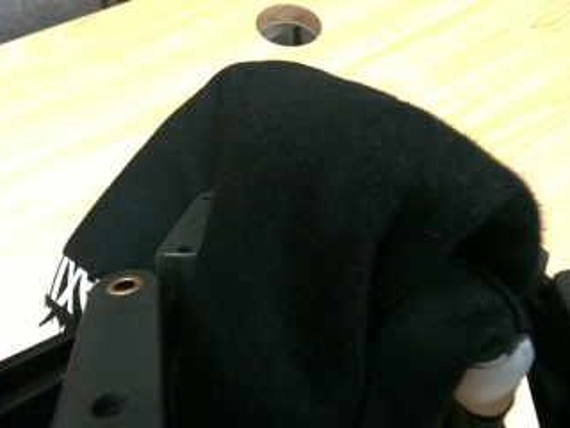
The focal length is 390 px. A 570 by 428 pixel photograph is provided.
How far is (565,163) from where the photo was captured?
242mm

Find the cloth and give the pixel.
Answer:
(353, 234)

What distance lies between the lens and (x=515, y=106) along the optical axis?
0.263 metres

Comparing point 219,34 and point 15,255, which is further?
point 219,34

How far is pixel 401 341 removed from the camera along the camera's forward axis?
0.059 m

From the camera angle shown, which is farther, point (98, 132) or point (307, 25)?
point (307, 25)

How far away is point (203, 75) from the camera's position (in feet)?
0.861

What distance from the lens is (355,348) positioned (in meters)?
0.060

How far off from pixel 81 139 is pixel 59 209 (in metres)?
0.047

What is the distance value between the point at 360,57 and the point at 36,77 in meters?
0.218

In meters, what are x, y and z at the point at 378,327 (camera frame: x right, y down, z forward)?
(0.015, 0.018, 0.062)

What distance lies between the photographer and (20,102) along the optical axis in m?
0.245

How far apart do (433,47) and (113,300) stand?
0.296 metres

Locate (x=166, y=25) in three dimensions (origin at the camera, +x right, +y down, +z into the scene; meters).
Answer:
(-0.086, -0.137, 0.284)

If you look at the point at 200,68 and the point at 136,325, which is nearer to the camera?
the point at 136,325

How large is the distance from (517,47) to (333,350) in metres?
0.328

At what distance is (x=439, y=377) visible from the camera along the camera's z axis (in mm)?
56

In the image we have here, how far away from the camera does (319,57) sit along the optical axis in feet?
0.904
